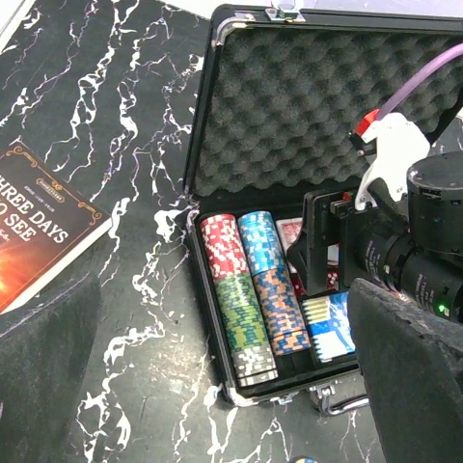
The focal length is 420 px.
**Question:** Given the gripper's current pointing direction, how far ahead of the fingertips is the black foam-lined case at column 302, row 71? Use inches. No need to be exact.
**Answer:** 10 in

**Question:** Lateral offset, tool tip to the black foam-lined case at column 302, row 71? Use inches. No need to be exact.
**Answer:** 3 in right

